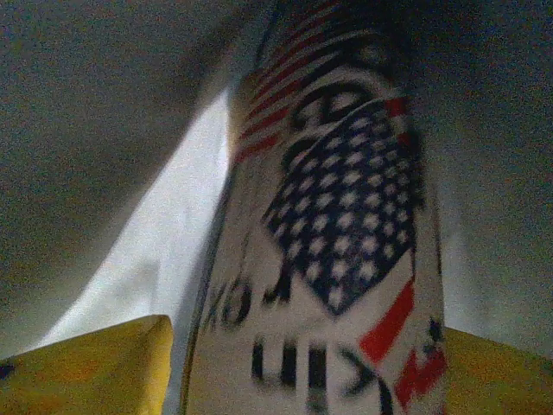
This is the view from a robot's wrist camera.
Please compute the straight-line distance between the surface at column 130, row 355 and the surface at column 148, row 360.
10mm
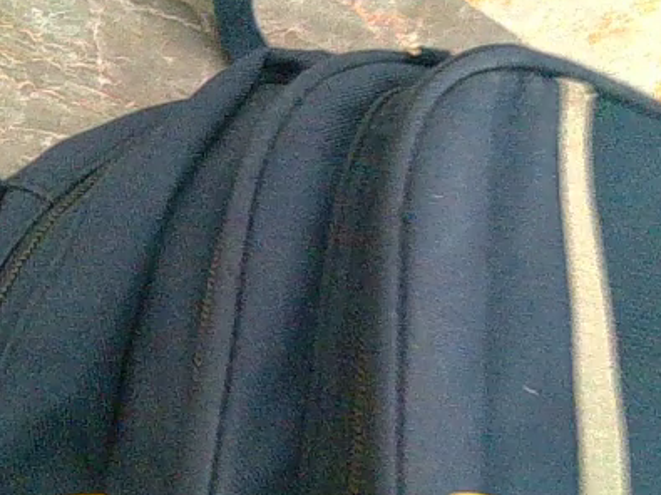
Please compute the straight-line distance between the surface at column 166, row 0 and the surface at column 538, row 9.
216mm
